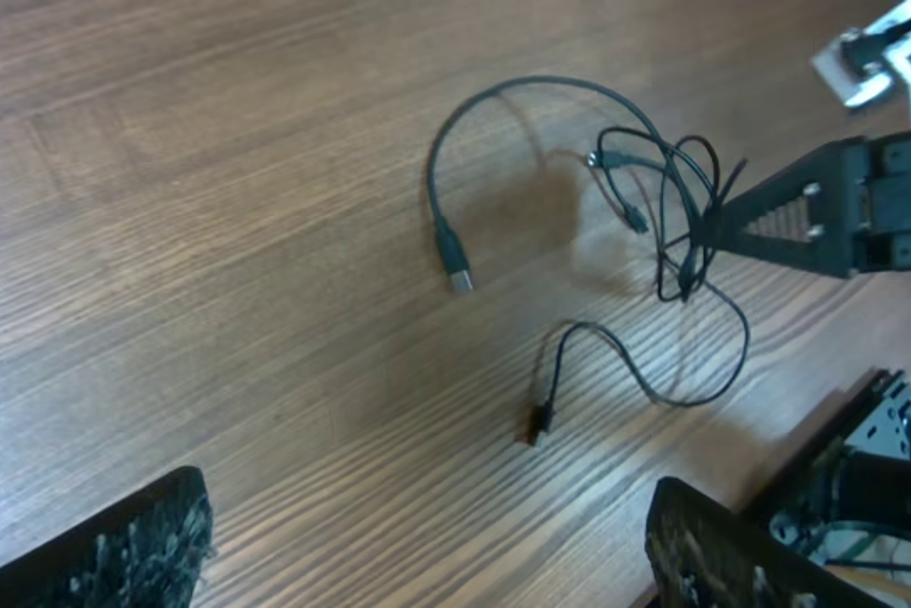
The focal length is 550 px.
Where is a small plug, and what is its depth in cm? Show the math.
Position in the image: (452, 252)
Opposite edges: (442, 224), (465, 292)
Size in the image = sqrt((465 - 442)^2 + (292 - 224)^2) = 72 px
Physical size ≈ 4.6 cm
Distance = focal length * physical size / size in the image = 550 * 4.6 / 72 = 35.1 cm
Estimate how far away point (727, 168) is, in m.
0.47
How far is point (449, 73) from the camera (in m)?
0.36
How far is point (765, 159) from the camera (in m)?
0.48
